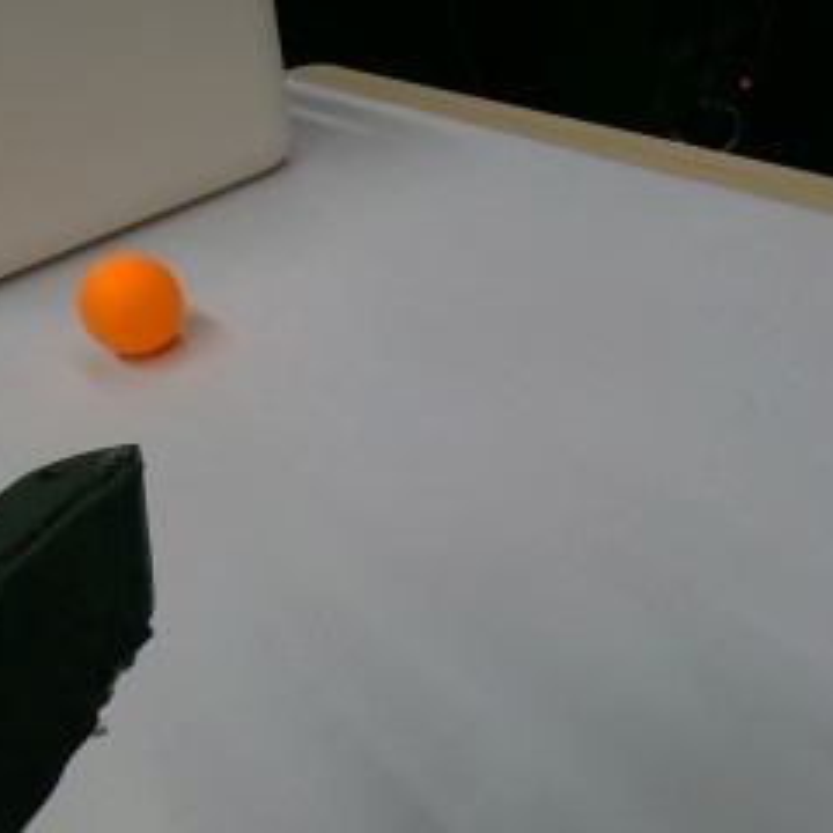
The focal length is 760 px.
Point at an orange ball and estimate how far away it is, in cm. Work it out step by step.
Location: (130, 303)
Edge pixels: (94, 266), (173, 344)
Apparent size = √((173 - 94)² + (344 - 266)²) = 111 px
Physical size ≈ 4.2 cm
Depth = focal length × physical size / apparent size = 760 × 4.2 / 111 = 28.8 cm
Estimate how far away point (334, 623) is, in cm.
20.4
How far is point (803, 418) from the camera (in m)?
0.252
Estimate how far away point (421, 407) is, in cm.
27.2
